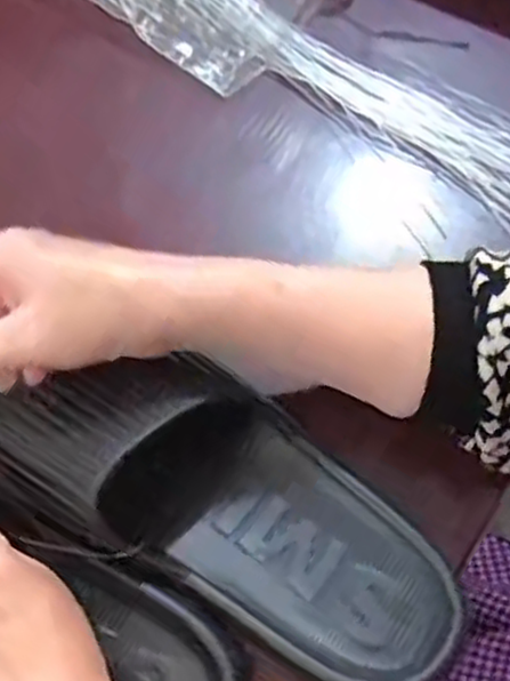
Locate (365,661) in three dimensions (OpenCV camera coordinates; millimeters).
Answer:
(51, 146, 358)

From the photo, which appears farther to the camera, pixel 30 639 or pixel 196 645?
pixel 196 645

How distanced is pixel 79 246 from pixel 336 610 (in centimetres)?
20.6

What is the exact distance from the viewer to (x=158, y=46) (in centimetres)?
55.5

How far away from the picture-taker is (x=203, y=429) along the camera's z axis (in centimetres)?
41.2

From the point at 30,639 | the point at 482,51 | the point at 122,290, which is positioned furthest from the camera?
the point at 482,51

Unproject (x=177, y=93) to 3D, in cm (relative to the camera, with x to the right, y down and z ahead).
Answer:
(-4.9, -15.6, 55.6)

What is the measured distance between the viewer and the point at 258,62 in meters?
0.538

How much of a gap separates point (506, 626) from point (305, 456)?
0.252 metres

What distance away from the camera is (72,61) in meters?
0.579

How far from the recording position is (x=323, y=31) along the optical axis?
0.549 m

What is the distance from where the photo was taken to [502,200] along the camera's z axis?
0.478m

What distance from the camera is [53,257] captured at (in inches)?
14.91

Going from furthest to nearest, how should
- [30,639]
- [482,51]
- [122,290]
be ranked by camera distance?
1. [482,51]
2. [122,290]
3. [30,639]

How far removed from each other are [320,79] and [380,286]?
0.210 m

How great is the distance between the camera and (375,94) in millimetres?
519

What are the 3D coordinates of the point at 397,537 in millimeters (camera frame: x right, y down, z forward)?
(69, 95, 383)

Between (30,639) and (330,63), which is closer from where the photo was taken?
(30,639)

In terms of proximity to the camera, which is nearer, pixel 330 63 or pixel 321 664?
pixel 321 664

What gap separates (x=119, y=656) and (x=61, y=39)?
40.5cm

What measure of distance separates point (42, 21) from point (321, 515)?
389 millimetres

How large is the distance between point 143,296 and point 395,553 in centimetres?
16.7

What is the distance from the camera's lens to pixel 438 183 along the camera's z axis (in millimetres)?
493
